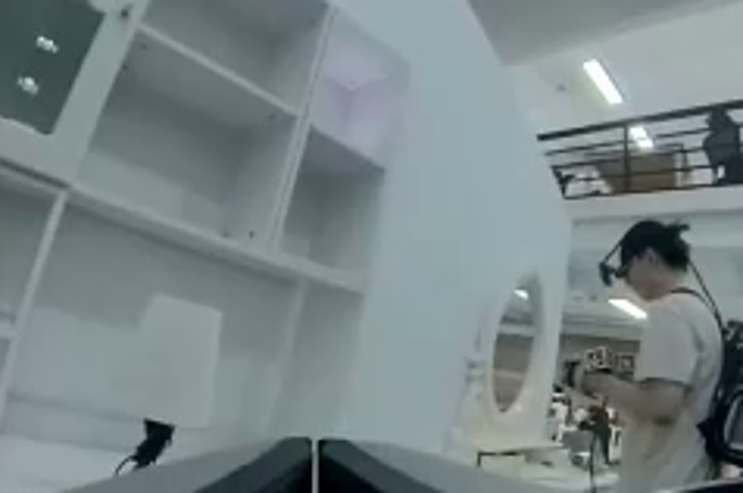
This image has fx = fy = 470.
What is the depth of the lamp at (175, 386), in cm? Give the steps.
Real size: about 12.0 cm
Endpoints: (130, 381), (214, 391)
Apparent size = sqrt((214 - 130)^2 + (391 - 381)^2) = 85 px
Depth = focal length * real size / apparent size = 470 * 12.0 / 85 = 66.4 cm
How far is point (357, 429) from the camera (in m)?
1.309
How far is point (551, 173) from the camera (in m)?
2.206
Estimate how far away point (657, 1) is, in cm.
404.1
